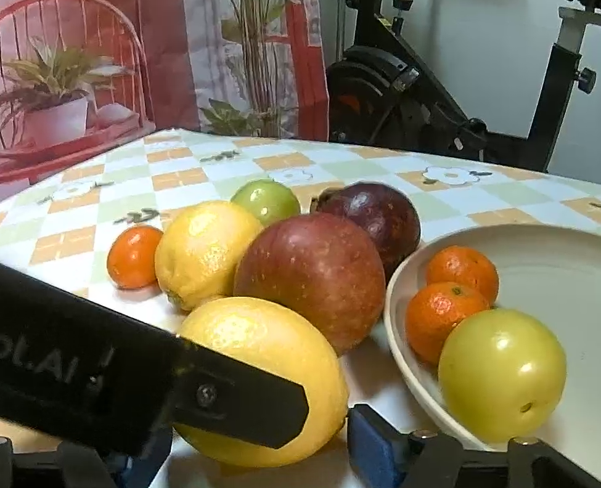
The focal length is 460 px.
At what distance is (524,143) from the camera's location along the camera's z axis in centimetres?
95.6

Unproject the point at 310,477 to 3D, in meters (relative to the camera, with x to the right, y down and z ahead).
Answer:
(0.005, 0.082, 0.147)

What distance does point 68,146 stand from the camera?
89.3 cm

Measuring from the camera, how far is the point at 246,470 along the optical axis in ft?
0.495

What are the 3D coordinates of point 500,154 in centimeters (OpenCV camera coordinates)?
(48.1, -22.3, 102.6)

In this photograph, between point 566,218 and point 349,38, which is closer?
point 566,218

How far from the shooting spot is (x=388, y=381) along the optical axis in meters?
0.189

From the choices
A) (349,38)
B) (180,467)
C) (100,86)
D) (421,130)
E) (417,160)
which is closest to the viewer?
(180,467)

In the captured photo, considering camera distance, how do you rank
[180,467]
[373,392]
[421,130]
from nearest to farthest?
[180,467], [373,392], [421,130]

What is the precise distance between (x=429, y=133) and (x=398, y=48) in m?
0.243

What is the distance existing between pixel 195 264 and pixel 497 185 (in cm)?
31.3

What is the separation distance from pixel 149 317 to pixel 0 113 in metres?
0.811

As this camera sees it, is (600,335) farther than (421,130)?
No

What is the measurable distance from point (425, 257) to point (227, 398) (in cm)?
17.0

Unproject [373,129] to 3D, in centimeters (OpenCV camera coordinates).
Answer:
(20.9, -32.7, 126.8)

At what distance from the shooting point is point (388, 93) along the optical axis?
3.857ft

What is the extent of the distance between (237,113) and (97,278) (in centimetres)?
91.0

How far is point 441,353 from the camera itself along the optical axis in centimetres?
17.7

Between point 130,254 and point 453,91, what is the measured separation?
1340 millimetres

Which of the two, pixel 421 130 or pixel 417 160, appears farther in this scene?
pixel 421 130

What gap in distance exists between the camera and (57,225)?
0.378 m

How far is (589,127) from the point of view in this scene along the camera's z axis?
103.3 cm

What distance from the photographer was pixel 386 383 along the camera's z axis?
18.8 centimetres
